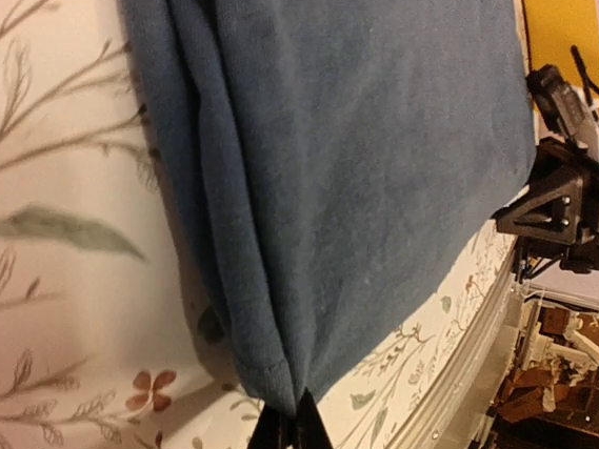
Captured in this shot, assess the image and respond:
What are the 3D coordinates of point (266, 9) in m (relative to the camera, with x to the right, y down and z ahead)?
(-0.007, -0.050, 0.073)

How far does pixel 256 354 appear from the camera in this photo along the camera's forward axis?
8.1 centimetres

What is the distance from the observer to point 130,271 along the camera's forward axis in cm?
7.4

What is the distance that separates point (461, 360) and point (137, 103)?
1.180ft

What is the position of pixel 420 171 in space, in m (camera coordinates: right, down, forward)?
(0.051, -0.022, 0.144)

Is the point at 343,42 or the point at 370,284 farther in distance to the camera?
the point at 370,284

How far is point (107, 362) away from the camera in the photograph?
0.072m

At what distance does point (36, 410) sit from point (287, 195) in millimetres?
80

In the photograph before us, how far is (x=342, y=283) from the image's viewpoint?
111mm

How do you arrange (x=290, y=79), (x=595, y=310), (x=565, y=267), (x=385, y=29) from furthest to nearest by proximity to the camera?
1. (x=595, y=310)
2. (x=565, y=267)
3. (x=385, y=29)
4. (x=290, y=79)

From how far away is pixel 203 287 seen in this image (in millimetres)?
90

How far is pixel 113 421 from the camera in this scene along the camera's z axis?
0.073m

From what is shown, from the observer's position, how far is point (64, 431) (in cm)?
6.3

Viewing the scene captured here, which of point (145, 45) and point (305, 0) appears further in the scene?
point (305, 0)

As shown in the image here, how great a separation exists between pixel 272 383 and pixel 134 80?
77mm

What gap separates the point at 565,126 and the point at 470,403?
1.333 ft

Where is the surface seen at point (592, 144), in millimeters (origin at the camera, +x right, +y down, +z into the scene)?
(239, -64, 221)

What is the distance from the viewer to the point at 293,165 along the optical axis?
3.39 inches

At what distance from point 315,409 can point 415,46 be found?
0.452 ft

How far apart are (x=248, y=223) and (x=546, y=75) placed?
0.832 ft

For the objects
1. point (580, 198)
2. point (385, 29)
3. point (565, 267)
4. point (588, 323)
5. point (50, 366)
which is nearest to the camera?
point (50, 366)

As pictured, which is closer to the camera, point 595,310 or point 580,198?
point 580,198

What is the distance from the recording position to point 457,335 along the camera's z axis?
28.6cm
